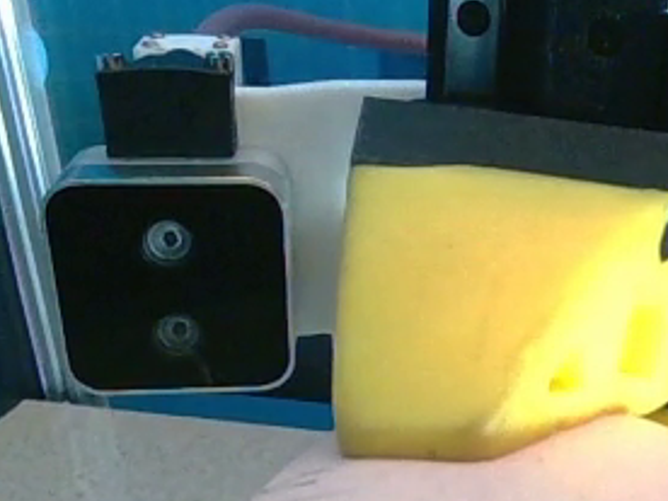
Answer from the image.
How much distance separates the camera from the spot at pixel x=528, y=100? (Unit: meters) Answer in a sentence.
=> Looking through the camera, the spot at pixel x=528, y=100 is about 0.152 meters away.
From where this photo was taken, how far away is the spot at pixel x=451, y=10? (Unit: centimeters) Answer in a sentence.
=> In camera coordinates, the spot at pixel x=451, y=10 has a depth of 15.1 centimeters.
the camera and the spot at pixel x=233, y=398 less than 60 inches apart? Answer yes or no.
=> yes
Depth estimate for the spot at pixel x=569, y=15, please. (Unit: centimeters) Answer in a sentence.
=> In camera coordinates, the spot at pixel x=569, y=15 has a depth of 13.8 centimeters.
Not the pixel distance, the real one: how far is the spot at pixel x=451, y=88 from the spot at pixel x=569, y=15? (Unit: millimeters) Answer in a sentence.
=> The estimated distance from the spot at pixel x=569, y=15 to the spot at pixel x=451, y=88 is 24 millimeters.
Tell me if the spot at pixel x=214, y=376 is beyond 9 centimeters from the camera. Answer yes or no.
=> yes
